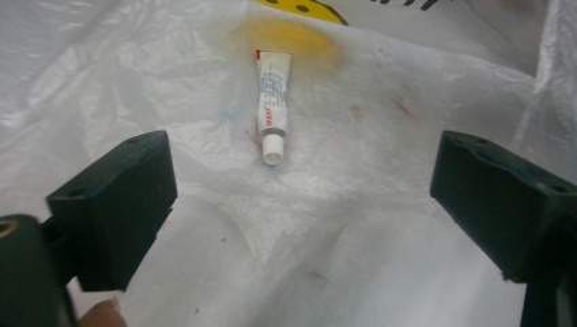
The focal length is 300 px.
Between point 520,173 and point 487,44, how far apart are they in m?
0.357

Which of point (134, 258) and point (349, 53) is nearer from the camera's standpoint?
point (134, 258)

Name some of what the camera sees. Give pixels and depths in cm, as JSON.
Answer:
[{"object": "tube", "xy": [272, 102], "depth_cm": 21.8}]

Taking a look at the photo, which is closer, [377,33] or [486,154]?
[486,154]

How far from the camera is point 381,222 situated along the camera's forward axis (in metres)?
0.189

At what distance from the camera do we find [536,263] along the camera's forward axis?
63 millimetres

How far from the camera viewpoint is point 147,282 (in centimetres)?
15.3

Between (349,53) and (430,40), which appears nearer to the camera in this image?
(349,53)

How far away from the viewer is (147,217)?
8.0 centimetres

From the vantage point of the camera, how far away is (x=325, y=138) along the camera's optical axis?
0.736 ft

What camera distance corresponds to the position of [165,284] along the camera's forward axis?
6.04 inches

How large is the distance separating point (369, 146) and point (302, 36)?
0.146m

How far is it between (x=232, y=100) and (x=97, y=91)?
9.8 centimetres

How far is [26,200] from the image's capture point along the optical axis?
6.62 inches

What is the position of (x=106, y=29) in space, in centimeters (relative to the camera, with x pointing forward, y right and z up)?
(25.8, -16.1, 11.9)

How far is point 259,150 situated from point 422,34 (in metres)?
0.253

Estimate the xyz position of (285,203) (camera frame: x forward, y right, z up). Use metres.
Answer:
(0.188, -0.002, -0.025)

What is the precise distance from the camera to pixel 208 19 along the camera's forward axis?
28.8 cm
